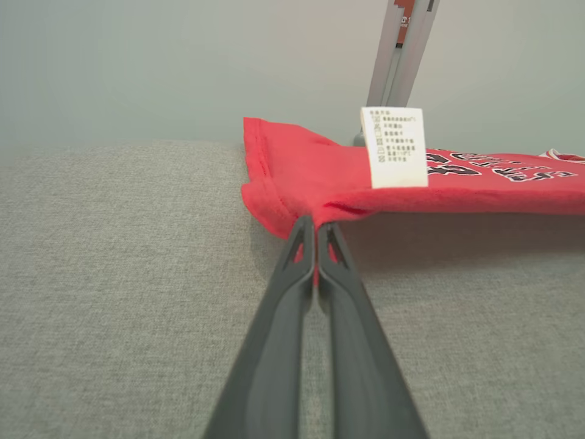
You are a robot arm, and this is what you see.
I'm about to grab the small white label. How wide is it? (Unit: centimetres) 2.1
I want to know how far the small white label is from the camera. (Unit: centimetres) 10.3
